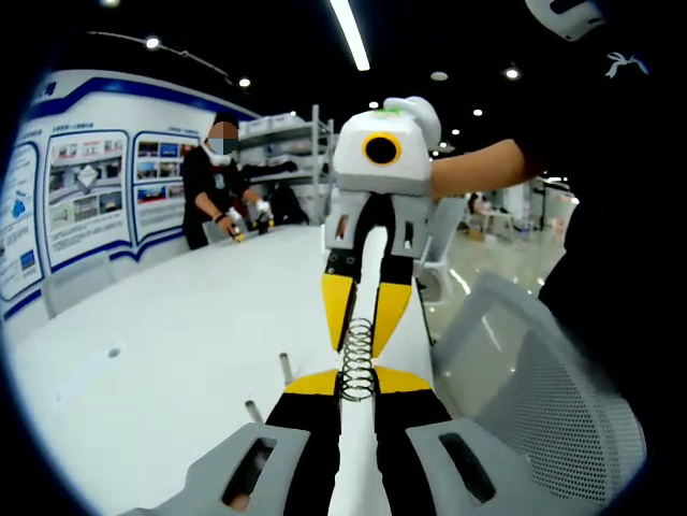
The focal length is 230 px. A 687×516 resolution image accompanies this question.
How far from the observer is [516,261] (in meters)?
2.83

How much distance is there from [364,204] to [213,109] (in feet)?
10.58

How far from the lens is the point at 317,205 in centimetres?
238.9

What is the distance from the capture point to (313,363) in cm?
33.3

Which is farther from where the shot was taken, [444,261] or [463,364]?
[444,261]

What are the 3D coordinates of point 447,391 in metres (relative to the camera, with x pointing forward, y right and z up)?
(0.272, 0.142, -0.186)

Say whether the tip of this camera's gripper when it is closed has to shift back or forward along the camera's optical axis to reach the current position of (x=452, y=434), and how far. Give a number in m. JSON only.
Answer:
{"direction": "back", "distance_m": 0.066}

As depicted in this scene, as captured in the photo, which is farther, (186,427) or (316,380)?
(186,427)

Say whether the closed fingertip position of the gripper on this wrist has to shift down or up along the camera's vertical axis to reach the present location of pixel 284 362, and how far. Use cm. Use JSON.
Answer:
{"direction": "down", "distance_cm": 6.8}

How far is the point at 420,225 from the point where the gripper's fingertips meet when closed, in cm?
11.1

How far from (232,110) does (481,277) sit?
358.4 cm

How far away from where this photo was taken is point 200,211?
1212mm

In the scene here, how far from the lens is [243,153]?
2.88 m

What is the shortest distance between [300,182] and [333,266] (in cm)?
262.7

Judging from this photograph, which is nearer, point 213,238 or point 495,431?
point 495,431

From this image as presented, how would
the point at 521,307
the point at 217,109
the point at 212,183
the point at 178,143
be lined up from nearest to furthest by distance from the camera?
the point at 521,307, the point at 212,183, the point at 178,143, the point at 217,109

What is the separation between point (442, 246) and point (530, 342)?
37.51 inches

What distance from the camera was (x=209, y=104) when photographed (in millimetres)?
1964

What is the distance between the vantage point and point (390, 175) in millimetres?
162

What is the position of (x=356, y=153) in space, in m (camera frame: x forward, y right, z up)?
(0.151, 0.005, 0.080)

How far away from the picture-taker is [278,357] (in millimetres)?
342

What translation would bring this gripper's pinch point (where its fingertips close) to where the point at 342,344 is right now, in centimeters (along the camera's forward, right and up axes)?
(1.6, -0.7, 1.0)

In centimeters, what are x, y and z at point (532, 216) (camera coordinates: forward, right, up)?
(415.1, 448.5, 114.6)

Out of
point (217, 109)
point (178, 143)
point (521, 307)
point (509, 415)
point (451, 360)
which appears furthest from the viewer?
point (217, 109)

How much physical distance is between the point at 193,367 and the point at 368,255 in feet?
2.49

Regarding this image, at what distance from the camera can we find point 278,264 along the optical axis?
82.4cm

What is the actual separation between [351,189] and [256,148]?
3692 mm
